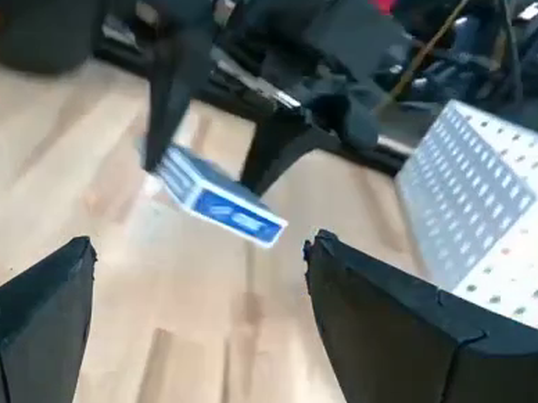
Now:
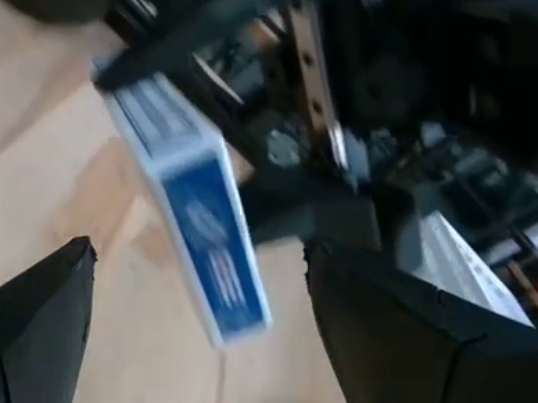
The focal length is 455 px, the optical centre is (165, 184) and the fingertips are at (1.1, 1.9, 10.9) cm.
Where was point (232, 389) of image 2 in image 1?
[263, 276]
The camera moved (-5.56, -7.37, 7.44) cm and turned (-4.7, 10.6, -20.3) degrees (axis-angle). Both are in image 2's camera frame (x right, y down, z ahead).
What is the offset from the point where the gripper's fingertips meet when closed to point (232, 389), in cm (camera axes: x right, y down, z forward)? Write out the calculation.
Match in image 1: (263, 276)
Lens distortion: small
With the camera's turn undone = (263, 276) rotated by (4.7, -10.6, 20.3) degrees = (148, 250)
Shift in y = 250 − 389 = -139 px
Pixels from centre = 250 − 184 = 66 px
Depth = (focal length × move down − pixels from centre × move ahead) / shift = (455 × (-7.37) − 66 × 7.44) / (-139) = (-3353.35 − 491.04) / (-139) = -3844.39 / (-139) = 27.7 cm
Right of the camera ≈ 4.1 cm
Down from the camera ≈ 12.6 cm
From the fingertips = (right, down, depth) − fingertips = (4.1, 12.6, 27.7) − (1.1, 1.9, 10.9) = (3.0, 10.7, 16.8) cm
Would the fingertips close on that exact spot? no
